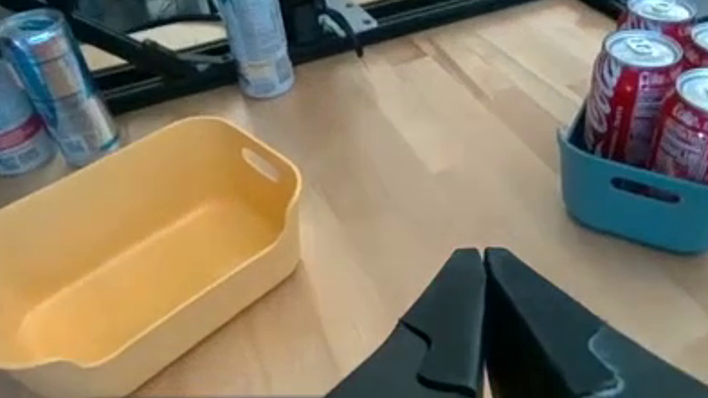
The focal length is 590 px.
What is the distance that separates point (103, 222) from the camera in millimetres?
467

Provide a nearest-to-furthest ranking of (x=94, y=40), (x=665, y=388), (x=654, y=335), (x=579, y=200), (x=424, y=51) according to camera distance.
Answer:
(x=665, y=388) → (x=654, y=335) → (x=579, y=200) → (x=94, y=40) → (x=424, y=51)

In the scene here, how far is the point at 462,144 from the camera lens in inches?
21.44

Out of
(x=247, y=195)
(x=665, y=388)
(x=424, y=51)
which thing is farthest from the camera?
(x=424, y=51)

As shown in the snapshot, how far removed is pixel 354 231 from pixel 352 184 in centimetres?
5.8

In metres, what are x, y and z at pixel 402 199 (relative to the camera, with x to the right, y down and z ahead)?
(0.043, 0.000, 0.499)

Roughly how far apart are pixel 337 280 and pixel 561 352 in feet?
1.245

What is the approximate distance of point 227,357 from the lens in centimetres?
40.7

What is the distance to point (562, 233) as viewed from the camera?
0.445m

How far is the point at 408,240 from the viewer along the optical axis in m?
0.464

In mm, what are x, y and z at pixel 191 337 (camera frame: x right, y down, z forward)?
(-104, 90, 405)

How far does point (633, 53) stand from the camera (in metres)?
0.398

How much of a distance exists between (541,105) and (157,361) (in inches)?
16.23

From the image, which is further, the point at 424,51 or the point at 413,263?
the point at 424,51

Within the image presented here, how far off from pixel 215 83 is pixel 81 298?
294 millimetres

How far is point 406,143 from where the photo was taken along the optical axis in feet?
1.829

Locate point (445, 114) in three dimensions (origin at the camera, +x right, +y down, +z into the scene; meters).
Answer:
(0.094, -0.086, 0.586)

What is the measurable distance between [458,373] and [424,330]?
0.011 m

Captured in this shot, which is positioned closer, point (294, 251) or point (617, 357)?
point (617, 357)

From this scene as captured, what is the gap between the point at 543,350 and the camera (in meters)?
0.074

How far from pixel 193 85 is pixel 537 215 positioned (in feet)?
1.326

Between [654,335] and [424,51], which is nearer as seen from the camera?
[654,335]

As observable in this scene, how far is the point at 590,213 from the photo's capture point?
1.406 feet
